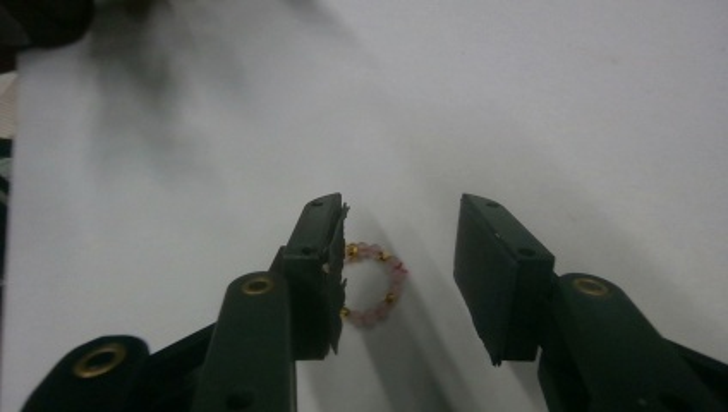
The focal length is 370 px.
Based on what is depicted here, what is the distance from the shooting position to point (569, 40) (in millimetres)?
174

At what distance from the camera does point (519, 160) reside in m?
0.142

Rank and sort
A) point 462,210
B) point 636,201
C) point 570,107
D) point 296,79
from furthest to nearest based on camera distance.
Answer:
1. point 296,79
2. point 570,107
3. point 636,201
4. point 462,210

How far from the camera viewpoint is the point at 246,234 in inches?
5.45

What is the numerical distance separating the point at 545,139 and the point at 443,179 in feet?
0.145

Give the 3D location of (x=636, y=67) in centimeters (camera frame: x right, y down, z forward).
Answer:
(11.8, -6.0, 16.0)

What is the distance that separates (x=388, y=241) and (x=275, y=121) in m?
0.078

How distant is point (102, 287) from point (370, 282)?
97 mm

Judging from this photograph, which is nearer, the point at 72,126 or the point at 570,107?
the point at 570,107

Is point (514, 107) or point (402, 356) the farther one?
point (514, 107)

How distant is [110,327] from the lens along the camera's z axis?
4.96 inches

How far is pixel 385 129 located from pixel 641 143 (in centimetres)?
9.8

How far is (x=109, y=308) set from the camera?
0.424 ft

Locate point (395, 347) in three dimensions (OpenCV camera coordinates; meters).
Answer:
(0.010, 0.043, 0.113)

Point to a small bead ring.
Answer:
[373, 292]

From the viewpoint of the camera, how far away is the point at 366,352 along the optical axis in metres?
0.113

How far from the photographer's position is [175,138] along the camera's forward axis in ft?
0.550

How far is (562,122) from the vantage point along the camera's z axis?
0.489 feet
